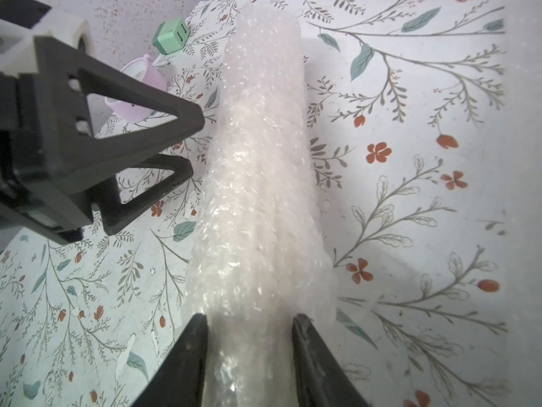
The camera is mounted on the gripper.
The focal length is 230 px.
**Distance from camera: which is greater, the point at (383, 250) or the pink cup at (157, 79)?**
the pink cup at (157, 79)

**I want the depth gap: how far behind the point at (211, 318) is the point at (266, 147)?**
4.0 cm

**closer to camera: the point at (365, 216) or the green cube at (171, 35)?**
the point at (365, 216)

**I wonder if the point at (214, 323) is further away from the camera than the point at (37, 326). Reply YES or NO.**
NO

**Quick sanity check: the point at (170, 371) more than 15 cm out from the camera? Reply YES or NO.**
NO

